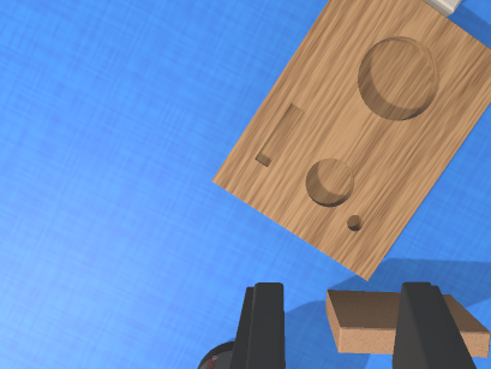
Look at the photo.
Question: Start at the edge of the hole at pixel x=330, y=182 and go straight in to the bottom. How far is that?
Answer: 1.5 centimeters

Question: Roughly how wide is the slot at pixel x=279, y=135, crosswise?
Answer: 1.0 centimeters

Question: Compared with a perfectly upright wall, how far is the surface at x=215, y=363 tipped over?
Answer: 0 deg

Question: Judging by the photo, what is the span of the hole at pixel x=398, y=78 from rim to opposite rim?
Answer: 5.1 centimeters

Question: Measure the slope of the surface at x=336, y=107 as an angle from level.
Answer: 0 deg

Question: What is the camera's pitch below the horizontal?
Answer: 83 deg

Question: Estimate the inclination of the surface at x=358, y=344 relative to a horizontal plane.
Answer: 0 deg

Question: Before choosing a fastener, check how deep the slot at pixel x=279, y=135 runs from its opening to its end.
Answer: 0.7 centimeters

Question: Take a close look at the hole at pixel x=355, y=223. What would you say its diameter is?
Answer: 1.1 centimeters

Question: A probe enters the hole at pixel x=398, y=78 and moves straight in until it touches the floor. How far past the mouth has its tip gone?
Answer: 1.7 centimeters

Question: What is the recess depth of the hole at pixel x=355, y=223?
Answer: 1.5 centimeters

